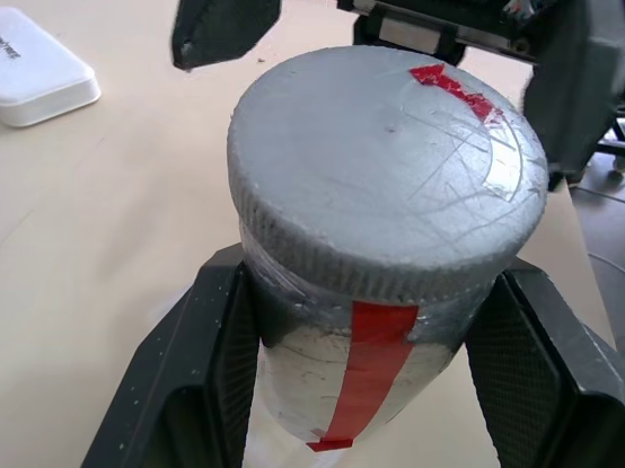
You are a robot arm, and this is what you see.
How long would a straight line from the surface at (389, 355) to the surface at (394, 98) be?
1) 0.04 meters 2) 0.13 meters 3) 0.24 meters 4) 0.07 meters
1
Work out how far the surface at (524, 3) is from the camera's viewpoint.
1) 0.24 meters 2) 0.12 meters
2
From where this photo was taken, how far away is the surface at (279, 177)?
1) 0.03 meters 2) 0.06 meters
2
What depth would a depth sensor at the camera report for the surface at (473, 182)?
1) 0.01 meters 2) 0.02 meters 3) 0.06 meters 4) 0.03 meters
3
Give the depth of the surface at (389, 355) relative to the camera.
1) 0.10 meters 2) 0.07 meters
2
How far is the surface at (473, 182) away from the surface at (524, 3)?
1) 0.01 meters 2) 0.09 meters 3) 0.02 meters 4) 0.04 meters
2
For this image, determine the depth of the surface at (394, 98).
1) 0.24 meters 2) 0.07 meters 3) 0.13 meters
2
